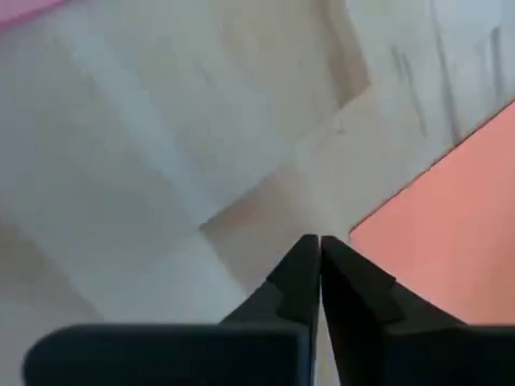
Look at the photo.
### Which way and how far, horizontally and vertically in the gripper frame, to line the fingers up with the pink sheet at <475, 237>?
Right by 10.0 cm, then down by 4.2 cm.

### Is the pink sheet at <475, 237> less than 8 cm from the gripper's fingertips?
No.

